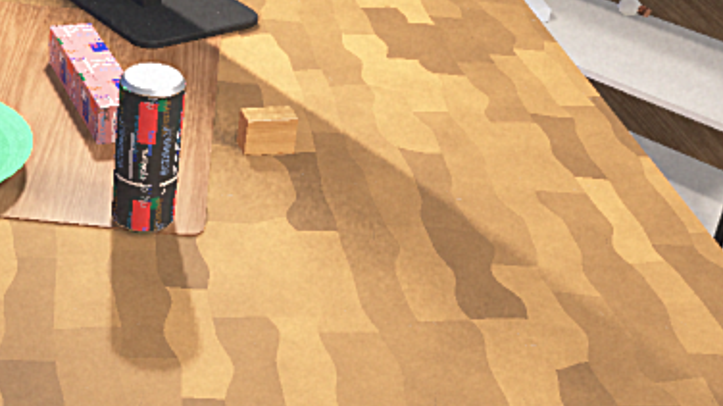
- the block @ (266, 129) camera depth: 1.2 m
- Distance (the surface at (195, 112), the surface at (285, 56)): 0.2 m
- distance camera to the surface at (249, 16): 1.5 m
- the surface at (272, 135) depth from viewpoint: 1.2 m
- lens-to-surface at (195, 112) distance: 1.3 m
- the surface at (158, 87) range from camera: 1.0 m
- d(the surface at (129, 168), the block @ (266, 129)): 0.2 m
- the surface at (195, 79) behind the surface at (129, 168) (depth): 0.3 m
